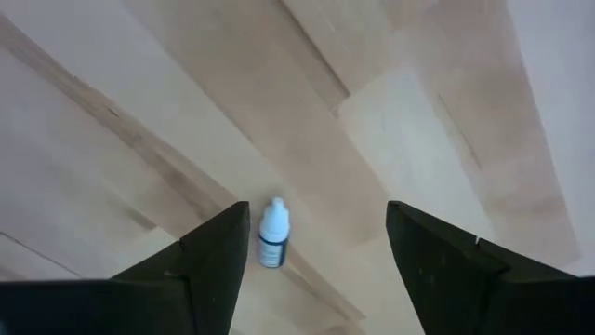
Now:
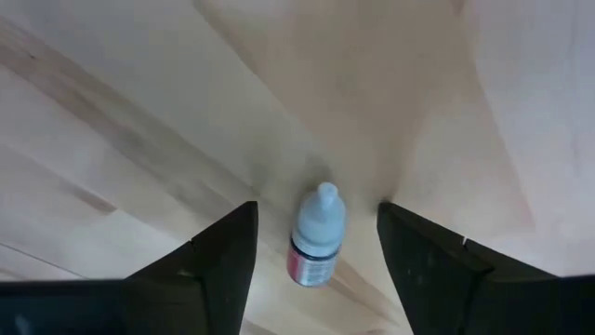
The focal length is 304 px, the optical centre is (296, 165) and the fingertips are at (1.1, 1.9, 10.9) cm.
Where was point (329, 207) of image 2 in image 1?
[280, 209]
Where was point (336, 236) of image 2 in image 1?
[284, 229]
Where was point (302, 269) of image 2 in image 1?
[264, 252]
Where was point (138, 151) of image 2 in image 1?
[180, 184]
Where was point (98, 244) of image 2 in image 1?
[133, 257]
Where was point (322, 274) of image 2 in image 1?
[276, 256]
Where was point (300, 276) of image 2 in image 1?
[262, 258]
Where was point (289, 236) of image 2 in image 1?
[257, 231]
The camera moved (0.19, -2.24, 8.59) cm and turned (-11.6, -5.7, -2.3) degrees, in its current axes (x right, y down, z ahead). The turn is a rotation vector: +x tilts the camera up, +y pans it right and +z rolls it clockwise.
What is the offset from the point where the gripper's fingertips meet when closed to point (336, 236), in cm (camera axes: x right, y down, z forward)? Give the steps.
In image 1: (284, 229)
Lens distortion: small
Without the rotation = (284, 229) rotated by (11.6, 5.7, 2.3) degrees = (313, 167)
Parallax in y = 167 − 236 = -69 px
Pixels from centre = 167 − 165 = 2 px
Depth = (focal length × move down − pixels from centre × move ahead) / parallax = (304 × (-2.24) − 2 × 8.59) / (-69) = (-680.96 − 17.18) / (-69) = -698.14 / (-69) = 10.1 cm
Right of the camera = (x − centre x) × depth / focal length = (336 − 296) × 10.1 / 304 = 1.3 cm
Down from the camera = (y − centre y) × depth / focal length = (236 − 165) × 10.1 / 304 = 2.4 cm
From the fingertips = (right, down, depth) − fingertips = (1.3, 2.4, 10.1) − (1.1, 1.9, 10.9) = (0.2, 0.5, -0.8) cm
Would closing now pinch that exact spot? yes
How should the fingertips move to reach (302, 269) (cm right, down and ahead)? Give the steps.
In image 1: (264, 252)
Lens distortion: small
Without the rotation = (264, 252) rotated by (11.6, 5.7, 2.3) degrees = (293, 187)
Parallax in y = 187 − 269 = -82 px
Pixels from centre = 187 − 165 = 22 px
Depth = (focal length × move down − pixels from centre × move ahead) / parallax = (304 × (-2.24) − 22 × 8.59) / (-82) = (-680.96 − 188.98) / (-82) = -869.94 / (-82) = 10.6 cm
Right of the camera = (x − centre x) × depth / focal length = (302 − 296) × 10.6 / 304 = 0.2 cm
Down from the camera = (y − centre y) × depth / focal length = (269 − 165) × 10.6 / 304 = 3.6 cm
From the fingertips = (right, down, depth) − fingertips = (0.2, 3.6, 10.6) − (1.1, 1.9, 10.9) = (-0.9, 1.7, -0.3) cm
Would closing now pinch that exact spot? maybe
